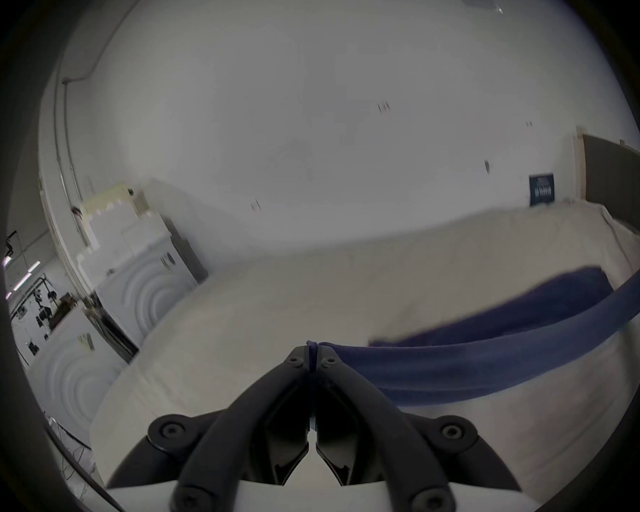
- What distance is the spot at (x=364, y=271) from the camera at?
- 56.4cm
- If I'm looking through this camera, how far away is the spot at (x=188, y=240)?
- 110.6cm
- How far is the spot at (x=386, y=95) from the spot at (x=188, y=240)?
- 129.1cm
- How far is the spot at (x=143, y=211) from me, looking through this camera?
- 107.3cm
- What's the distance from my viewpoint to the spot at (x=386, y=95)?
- 51.6cm
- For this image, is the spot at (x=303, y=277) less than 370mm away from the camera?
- no
